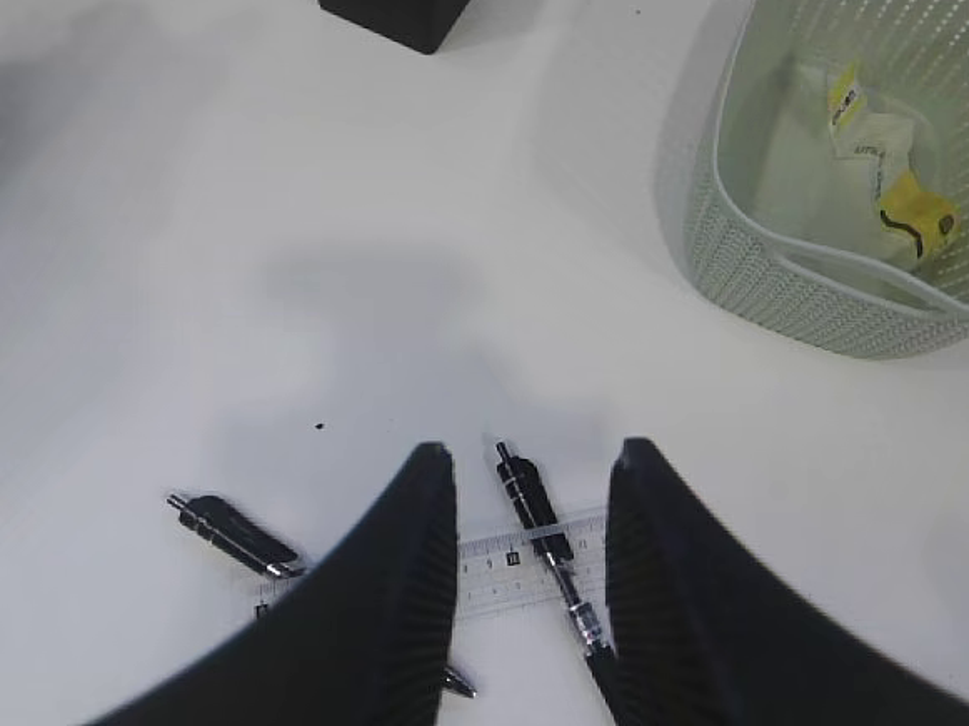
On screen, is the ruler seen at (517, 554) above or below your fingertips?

below

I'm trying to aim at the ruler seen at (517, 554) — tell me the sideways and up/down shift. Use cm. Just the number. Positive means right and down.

(-0.2, 16.7)

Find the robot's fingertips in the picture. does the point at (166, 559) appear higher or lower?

lower

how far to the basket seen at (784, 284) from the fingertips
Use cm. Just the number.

25.6

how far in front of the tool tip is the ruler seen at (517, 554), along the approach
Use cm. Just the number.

16.6

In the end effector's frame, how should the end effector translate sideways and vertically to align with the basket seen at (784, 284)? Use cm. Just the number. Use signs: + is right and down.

(11.4, 6.9)

